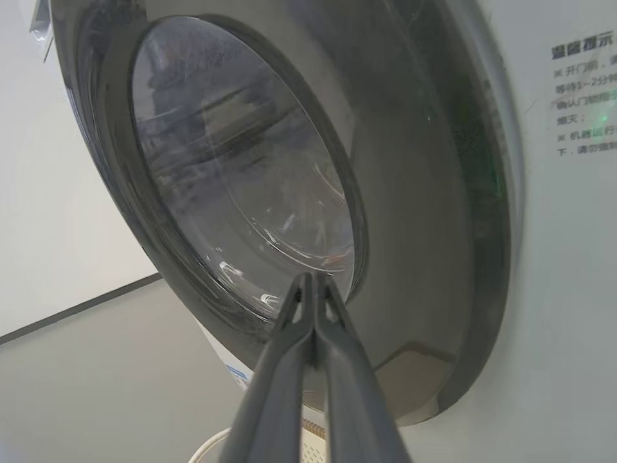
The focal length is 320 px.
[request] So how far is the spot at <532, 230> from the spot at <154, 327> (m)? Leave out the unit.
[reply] 1.208
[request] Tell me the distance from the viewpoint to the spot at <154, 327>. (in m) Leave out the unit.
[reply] 1.106
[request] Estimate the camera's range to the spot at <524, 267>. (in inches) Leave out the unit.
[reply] 6.2
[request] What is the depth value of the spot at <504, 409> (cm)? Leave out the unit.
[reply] 21.2
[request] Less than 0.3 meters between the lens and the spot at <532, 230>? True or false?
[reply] True
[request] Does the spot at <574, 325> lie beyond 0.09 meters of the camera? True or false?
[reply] True
